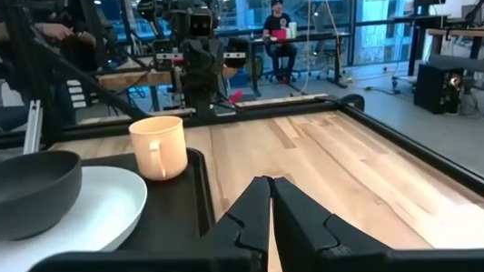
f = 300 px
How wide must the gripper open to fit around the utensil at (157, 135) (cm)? Around 8 centimeters
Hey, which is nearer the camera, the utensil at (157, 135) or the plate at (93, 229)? The plate
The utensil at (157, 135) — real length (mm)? Around 111 millimeters
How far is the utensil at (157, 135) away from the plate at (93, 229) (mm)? Around 154 millimeters
